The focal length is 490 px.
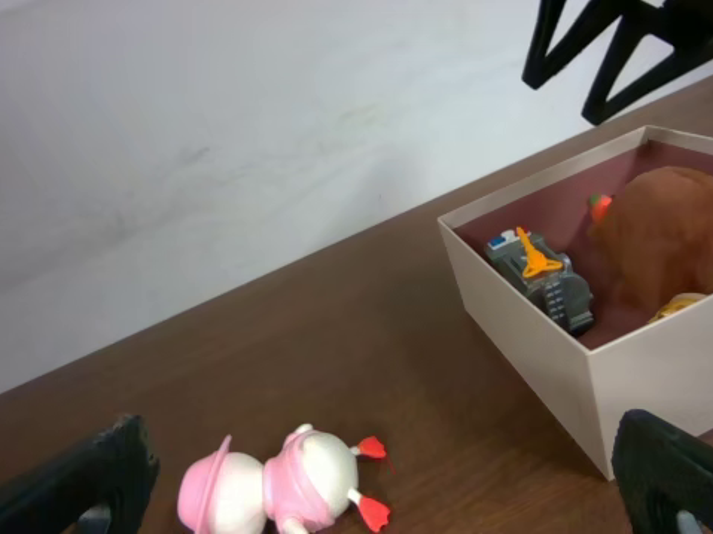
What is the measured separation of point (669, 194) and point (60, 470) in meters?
0.337

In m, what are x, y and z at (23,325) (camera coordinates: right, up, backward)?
(-0.398, -0.070, -0.602)

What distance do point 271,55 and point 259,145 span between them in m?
0.099

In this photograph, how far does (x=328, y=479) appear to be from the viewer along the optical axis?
272 millimetres

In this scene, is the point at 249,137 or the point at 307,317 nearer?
the point at 307,317

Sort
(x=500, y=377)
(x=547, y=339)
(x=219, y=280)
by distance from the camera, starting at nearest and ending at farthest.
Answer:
(x=547, y=339) < (x=500, y=377) < (x=219, y=280)

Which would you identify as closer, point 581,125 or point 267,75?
point 267,75

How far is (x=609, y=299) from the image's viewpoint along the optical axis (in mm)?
352

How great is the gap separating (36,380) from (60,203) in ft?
0.763

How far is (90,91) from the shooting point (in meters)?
0.521

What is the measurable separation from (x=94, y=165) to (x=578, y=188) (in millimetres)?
500

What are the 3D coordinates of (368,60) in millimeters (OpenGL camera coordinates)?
(15, 242, -565)

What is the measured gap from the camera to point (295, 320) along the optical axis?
0.511 meters

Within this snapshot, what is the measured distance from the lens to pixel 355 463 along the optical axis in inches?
11.48

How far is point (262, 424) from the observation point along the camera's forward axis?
1.275 feet

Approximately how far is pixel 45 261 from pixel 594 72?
0.727 metres

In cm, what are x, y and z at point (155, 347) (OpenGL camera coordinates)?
(-23.3, -9.4, -57.9)

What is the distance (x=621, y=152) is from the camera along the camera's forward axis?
37.6cm

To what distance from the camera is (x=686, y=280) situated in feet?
0.942

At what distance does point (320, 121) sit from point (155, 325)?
1.086 ft

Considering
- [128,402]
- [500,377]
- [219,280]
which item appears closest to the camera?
[500,377]

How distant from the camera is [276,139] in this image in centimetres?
57.9
